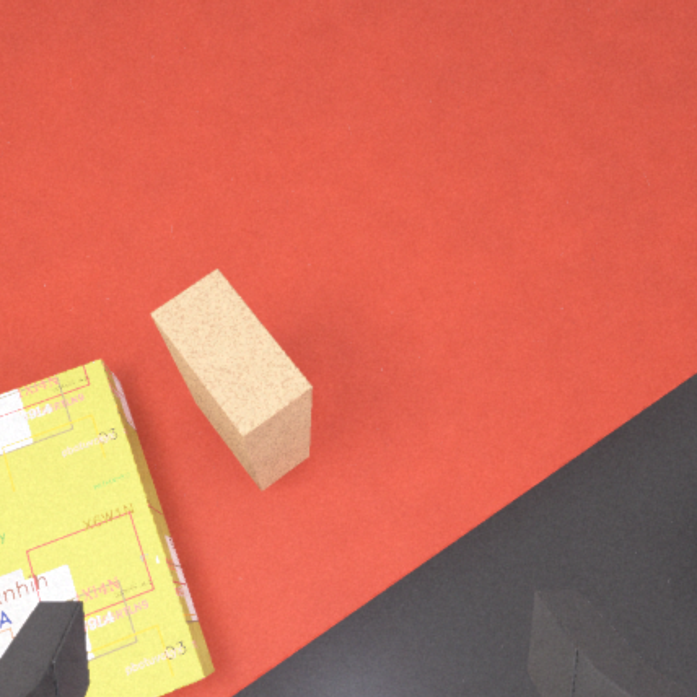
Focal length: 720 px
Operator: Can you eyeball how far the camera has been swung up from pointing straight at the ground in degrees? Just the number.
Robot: 21
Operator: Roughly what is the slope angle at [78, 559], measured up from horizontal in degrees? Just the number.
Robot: 0
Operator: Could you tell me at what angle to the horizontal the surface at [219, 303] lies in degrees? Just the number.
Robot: 0
